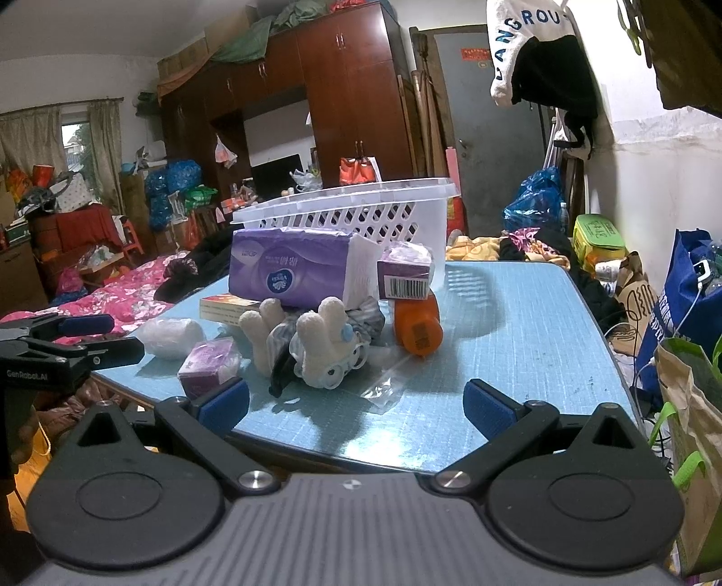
A gripper closing on the orange bottle needs an opening of about 38mm.
The orange bottle at (417,320) and the purple box at (299,267) are 105mm apart.
